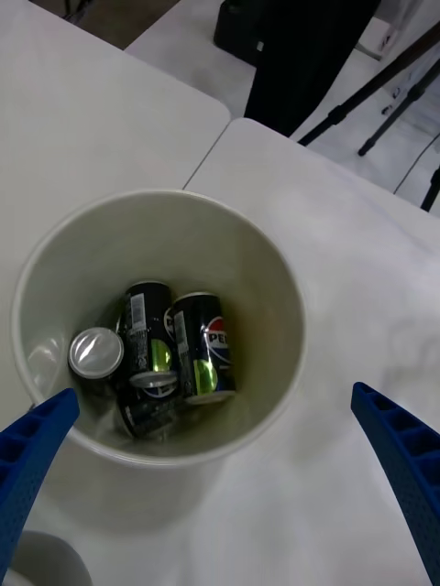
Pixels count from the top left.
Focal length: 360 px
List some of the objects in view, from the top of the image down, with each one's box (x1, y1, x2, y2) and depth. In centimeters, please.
1. black tripod: [299, 22, 440, 212], 137.7 cm
2. white bucket: [12, 190, 304, 466], 33.9 cm
3. black pepsi can: [125, 281, 178, 392], 32.4 cm
4. black pepsi can: [174, 292, 236, 405], 31.9 cm
5. black pepsi can: [116, 386, 188, 439], 32.5 cm

